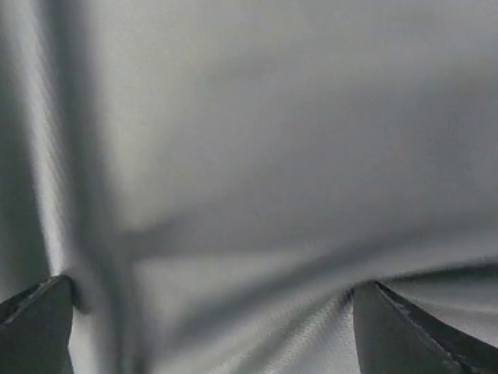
Do you know how far the fingertips are from the cloth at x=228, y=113? (in centimeters) Roughly is fine.
Answer: 5cm
